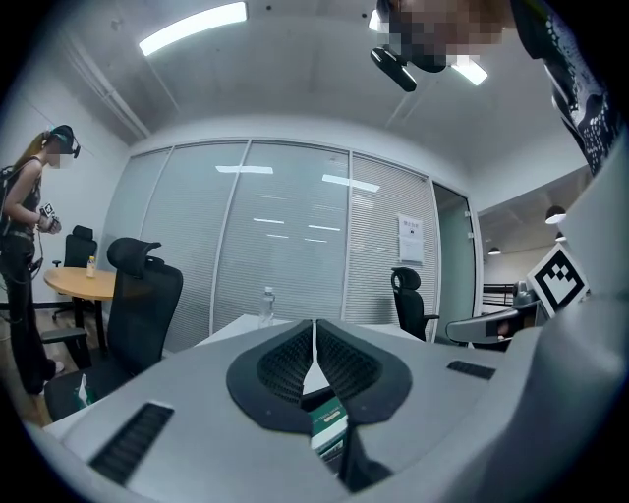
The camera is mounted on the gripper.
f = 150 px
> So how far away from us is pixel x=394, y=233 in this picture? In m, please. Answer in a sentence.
Pixel x=394, y=233 is at a depth of 1.311 meters.
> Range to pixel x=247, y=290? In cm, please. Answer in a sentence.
In this image, the depth of pixel x=247, y=290 is roughly 111.4 centimeters.
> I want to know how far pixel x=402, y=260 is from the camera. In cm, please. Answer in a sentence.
Looking through the camera, pixel x=402, y=260 is about 127.3 centimeters away.
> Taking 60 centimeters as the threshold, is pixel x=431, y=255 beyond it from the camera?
Yep.
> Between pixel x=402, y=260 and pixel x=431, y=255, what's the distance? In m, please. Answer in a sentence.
Measured point to point, pixel x=402, y=260 and pixel x=431, y=255 are 0.425 meters apart.
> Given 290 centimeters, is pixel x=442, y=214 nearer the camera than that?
Yep.
